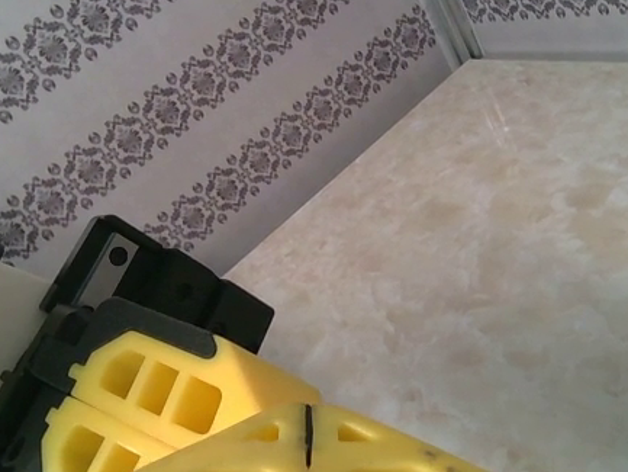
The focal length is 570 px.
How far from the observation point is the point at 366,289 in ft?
1.91

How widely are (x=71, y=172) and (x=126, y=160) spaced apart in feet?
0.22

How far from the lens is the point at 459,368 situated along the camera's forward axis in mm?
451

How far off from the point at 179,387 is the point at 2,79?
62.4 centimetres

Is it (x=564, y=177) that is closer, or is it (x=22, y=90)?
(x=564, y=177)

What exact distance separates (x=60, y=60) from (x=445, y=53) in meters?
0.56

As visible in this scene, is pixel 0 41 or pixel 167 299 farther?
pixel 0 41

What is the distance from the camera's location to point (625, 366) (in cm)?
38.0

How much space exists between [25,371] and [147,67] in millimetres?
607

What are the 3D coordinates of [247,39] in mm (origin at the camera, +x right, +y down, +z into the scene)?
(-87, -256, 736)

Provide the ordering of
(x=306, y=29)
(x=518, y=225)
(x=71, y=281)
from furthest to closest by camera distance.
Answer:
(x=306, y=29), (x=518, y=225), (x=71, y=281)

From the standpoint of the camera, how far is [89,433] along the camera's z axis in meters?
0.13

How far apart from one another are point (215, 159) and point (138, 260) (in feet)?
1.96

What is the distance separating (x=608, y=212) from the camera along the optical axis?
1.593ft

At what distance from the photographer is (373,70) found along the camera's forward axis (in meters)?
0.83

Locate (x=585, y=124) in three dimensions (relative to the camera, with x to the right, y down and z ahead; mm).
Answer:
(281, -116, 589)

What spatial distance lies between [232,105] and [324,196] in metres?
0.17

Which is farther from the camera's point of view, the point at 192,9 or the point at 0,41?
the point at 192,9

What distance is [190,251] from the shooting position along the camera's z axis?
781mm

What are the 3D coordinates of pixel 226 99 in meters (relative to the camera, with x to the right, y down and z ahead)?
(-0.115, -0.180, 0.746)

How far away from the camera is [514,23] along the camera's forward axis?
780 millimetres

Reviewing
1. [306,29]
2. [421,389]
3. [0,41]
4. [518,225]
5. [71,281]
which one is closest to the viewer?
[71,281]

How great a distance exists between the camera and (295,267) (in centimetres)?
68.0
